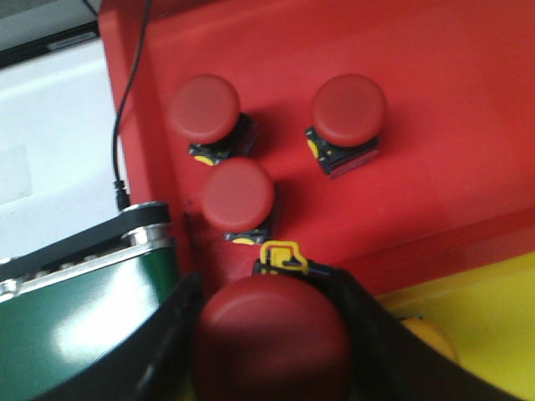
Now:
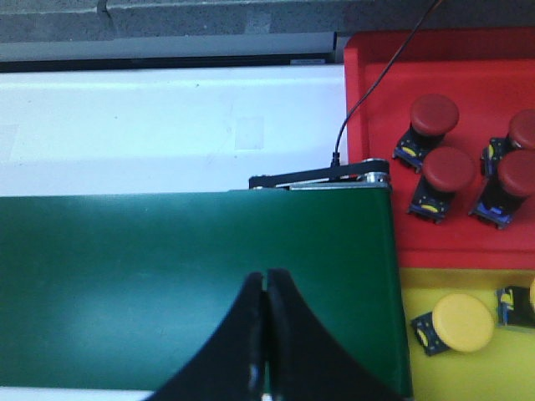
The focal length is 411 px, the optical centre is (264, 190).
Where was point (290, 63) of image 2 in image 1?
[49, 49]
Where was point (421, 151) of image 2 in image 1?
[219, 156]
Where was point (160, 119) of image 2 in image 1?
out of view
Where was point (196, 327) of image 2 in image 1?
out of view
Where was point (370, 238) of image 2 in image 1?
hidden
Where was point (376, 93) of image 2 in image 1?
[169, 69]
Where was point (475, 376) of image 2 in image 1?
out of view
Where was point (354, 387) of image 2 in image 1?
on the gripper
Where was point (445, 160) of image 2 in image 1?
[229, 186]
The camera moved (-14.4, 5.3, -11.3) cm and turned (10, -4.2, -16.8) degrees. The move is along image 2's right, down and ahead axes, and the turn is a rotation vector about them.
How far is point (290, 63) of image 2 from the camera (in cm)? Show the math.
Same point in image 1: (49, 49)
Lens distortion: small
Without the rotation = (49, 49) rotated by (-10, 4.2, 16.8) degrees = (131, 81)
Parallax in x = 131 − 290 = -159 px
Pixels from centre = 131 − 264 = -133 px
Depth = (focal length × move right − pixels from centre × move ahead) ÷ parallax = (411 × (-14.4) − (-133) × (-11.3)) ÷ (-159) = (-5918.4 − 1502.9) ÷ (-159) = -7421.3 ÷ (-159) = 46.7 cm
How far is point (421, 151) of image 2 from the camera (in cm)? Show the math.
Same point in image 1: (219, 156)
Lens distortion: small
Without the rotation = (219, 156) rotated by (-10, 4.2, 16.8) degrees = (250, 220)
Parallax in x = 250 − 421 = -171 px
Pixels from centre = 250 − 264 = -14 px
Depth = (focal length × move right − pixels from centre × move ahead) ÷ parallax = (411 × (-14.4) − (-14) × (-11.3)) ÷ (-171) = (-5918.4 − 158.2) ÷ (-171) = -6076.6 ÷ (-171) = 35.5 cm
